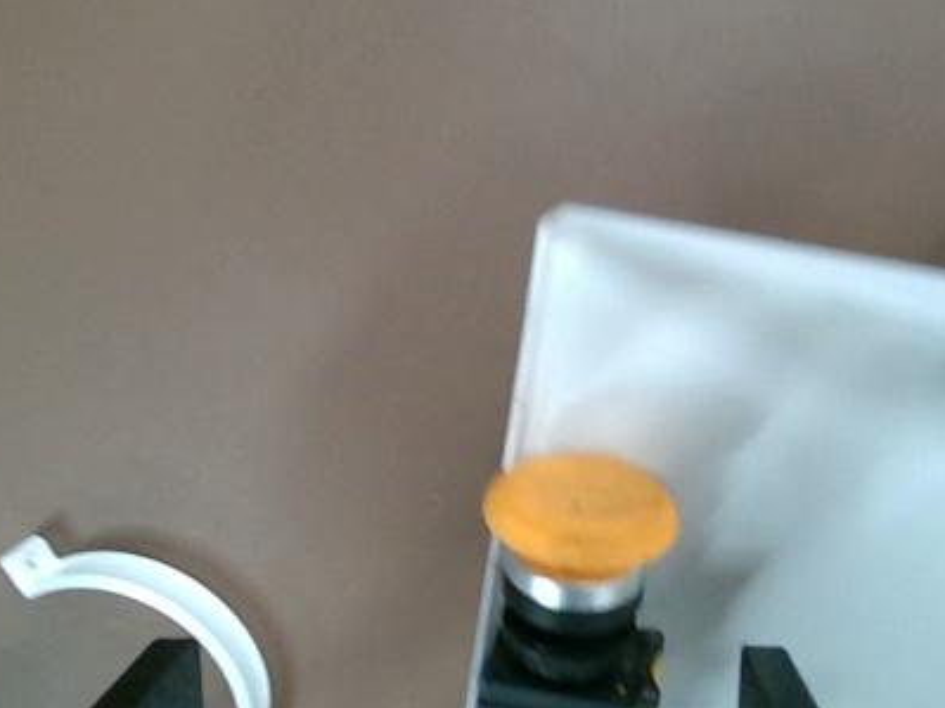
- Measure the gap from the fingertips to the button at (581, 522).
[A] 0.7 in [B] 1.4 in
- B
